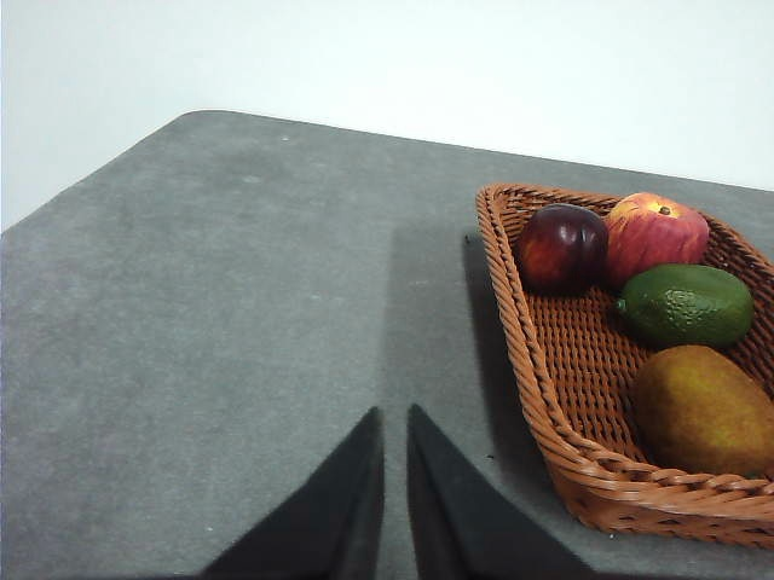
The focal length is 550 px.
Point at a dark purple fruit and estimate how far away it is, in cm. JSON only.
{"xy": [561, 248], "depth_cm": 36.3}
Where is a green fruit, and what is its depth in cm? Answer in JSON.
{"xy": [686, 303], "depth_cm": 32.9}
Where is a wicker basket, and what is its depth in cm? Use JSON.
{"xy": [570, 453], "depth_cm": 20.0}
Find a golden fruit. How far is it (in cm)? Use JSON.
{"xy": [704, 407], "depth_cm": 24.8}
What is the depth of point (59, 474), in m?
0.232
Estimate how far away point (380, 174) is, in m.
0.587
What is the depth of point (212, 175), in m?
0.521
